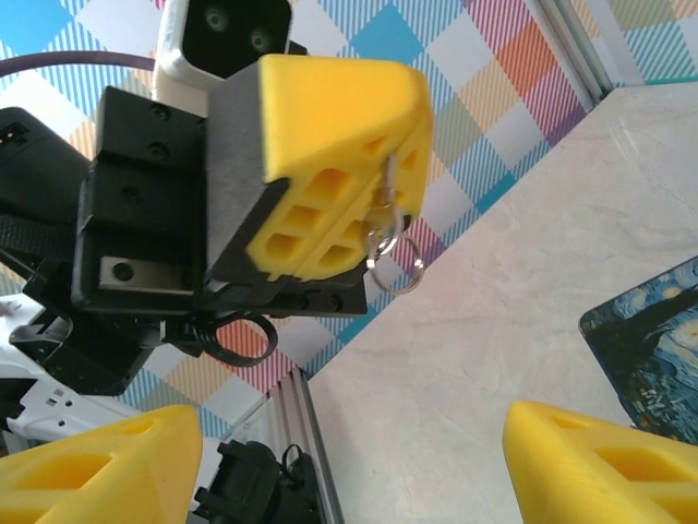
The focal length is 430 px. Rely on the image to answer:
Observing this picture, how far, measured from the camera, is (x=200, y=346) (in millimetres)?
202

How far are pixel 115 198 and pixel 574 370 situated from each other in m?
0.424

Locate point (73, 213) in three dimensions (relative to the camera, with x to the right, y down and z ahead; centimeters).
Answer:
(-11.5, -2.1, 18.1)

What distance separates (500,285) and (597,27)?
0.453m

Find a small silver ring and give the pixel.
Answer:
(396, 261)

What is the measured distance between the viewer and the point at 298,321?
30.12 inches

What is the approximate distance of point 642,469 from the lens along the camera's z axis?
0.233 feet

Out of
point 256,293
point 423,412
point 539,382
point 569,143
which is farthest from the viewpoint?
point 569,143

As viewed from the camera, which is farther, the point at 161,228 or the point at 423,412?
the point at 423,412

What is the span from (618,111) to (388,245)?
2.273 feet

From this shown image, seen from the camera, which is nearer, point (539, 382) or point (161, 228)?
point (161, 228)

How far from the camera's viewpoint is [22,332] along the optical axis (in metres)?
0.247

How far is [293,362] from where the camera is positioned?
0.789 meters

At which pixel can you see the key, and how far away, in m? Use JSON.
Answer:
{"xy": [384, 201], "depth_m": 0.112}

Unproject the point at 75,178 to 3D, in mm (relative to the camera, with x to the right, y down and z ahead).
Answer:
(-117, -37, 185)

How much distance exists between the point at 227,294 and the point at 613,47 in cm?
79.2

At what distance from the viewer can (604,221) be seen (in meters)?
0.511

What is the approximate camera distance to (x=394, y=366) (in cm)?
59.9

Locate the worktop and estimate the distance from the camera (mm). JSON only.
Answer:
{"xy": [513, 317], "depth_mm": 508}

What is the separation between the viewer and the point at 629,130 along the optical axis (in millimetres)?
594
